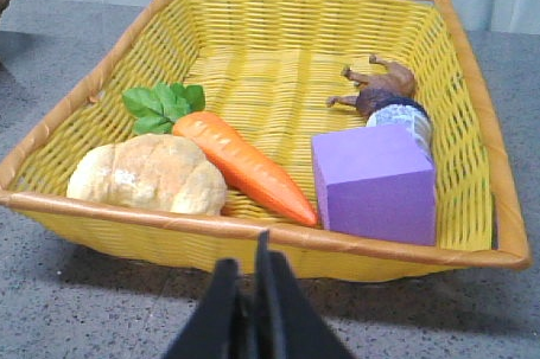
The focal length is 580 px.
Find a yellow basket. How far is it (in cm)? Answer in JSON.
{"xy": [266, 47], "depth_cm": 63.3}
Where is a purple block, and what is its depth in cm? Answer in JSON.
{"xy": [375, 178], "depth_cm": 32.4}
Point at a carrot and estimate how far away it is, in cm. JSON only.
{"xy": [166, 108], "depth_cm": 45.3}
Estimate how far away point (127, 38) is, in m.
0.515
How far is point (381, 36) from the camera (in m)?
0.614
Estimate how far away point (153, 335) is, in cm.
32.1
